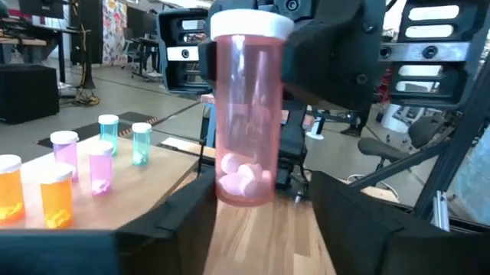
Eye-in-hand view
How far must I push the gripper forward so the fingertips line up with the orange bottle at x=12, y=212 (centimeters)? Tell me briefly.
Approx. 9.9 cm.

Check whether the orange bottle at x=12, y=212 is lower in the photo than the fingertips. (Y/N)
Y.

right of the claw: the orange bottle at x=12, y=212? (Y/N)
N

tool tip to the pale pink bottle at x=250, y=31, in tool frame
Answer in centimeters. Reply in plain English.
Roughly 0.9 cm to the left, 6.1 cm up and 1.1 cm back.

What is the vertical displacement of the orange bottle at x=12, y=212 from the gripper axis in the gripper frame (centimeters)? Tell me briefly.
Estimate: 9.1 cm down.

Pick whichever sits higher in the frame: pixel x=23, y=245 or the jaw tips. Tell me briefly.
In the frame, the jaw tips appear higher than pixel x=23, y=245.

